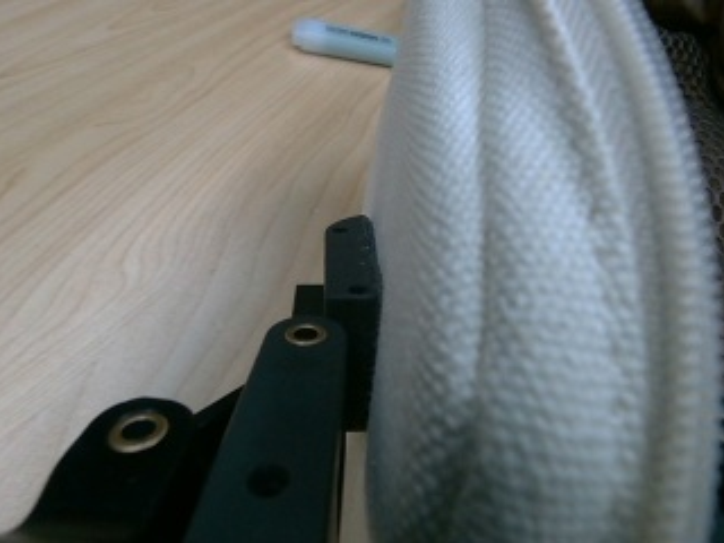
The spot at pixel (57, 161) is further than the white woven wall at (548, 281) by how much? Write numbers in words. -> One hundred sixty-seven millimetres
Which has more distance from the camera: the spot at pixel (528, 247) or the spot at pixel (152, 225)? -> The spot at pixel (152, 225)
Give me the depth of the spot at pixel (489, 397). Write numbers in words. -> Sixty-two millimetres
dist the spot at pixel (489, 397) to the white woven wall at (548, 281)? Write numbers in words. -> Seventeen millimetres
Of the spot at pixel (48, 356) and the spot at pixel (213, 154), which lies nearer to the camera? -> The spot at pixel (48, 356)
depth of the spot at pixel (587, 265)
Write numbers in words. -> Sixty-four millimetres
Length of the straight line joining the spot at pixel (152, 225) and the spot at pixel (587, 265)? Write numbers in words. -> Two hundred four millimetres
